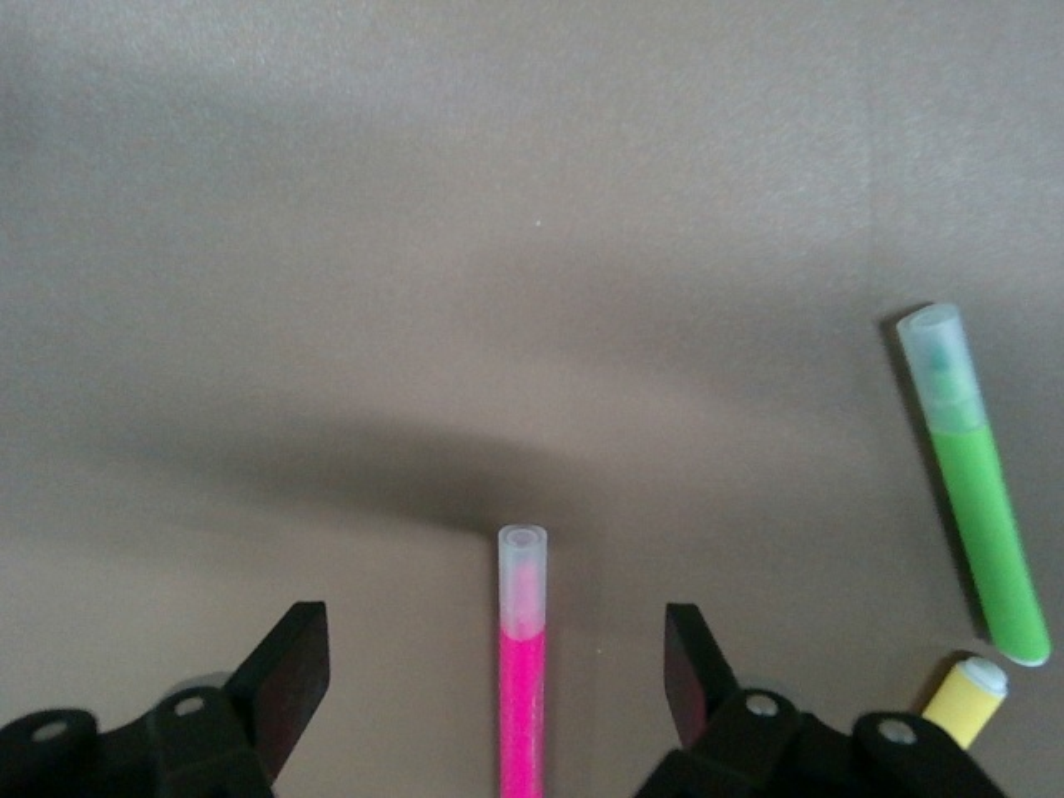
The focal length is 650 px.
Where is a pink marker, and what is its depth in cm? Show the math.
Position in the image: (522, 664)
Endpoints: (497, 661), (544, 662)
Size in pixels = sqrt((544 - 497)**2 + (662 - 661)**2) = 47 px
Physical size ~ 1.6 cm
Distance from the camera = focal length * physical size / size in pixels = 650 * 1.6 / 47 = 22.1 cm
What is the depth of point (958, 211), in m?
0.170
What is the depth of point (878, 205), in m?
0.170
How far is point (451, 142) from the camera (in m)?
0.166
